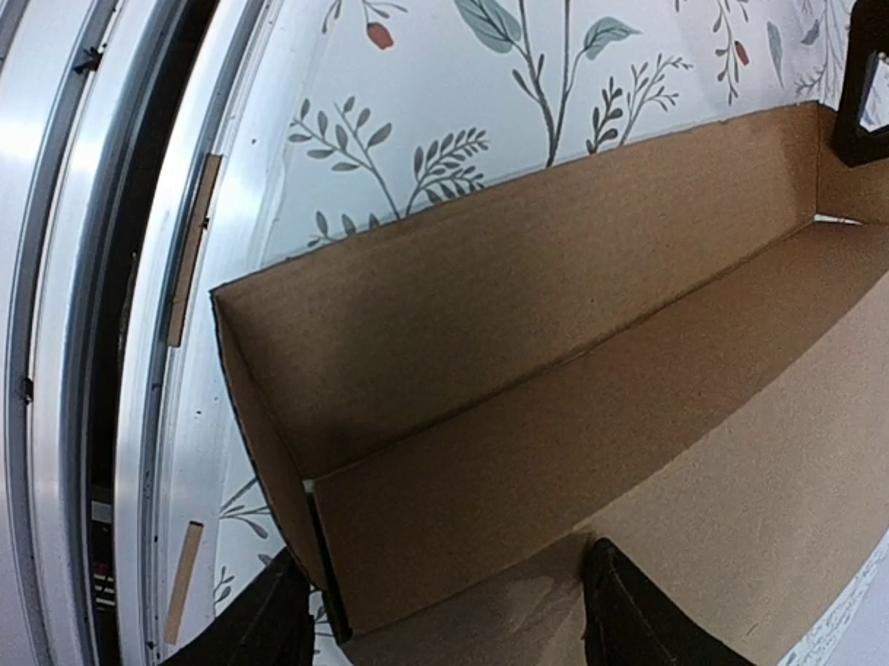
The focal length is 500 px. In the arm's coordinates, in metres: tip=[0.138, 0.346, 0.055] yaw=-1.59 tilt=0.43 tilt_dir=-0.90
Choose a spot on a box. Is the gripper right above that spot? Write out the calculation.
Box: pixel (624, 345)
Going straight down, the gripper lands at: (446, 569)
Gap right in the picture ≈ 0.068 m
Gap up in the picture ≈ 0.033 m
Picture right, in the arm's axes = (cos(yaw), sin(yaw)) = (cos(-1.59), sin(-1.59)) = (-0.019, -1.000)
Picture up, in the arm's axes = (-sin(yaw), cos(yaw)) = (1.000, -0.019)
Move = gap right × picture right + gap up × picture up = 0.068 × (-0.019, -1.000) + 0.033 × (1.000, -0.019) = (0.032, -0.069) m
Goal = tip + move = (0.138, 0.346) + (0.032, -0.069) = (0.170, 0.277) m
Distance to move = √(0.032² + (-0.069)²) = 0.076 m
Lined up (within 0.02 m)? 0.076 ≥ 0.02, so no
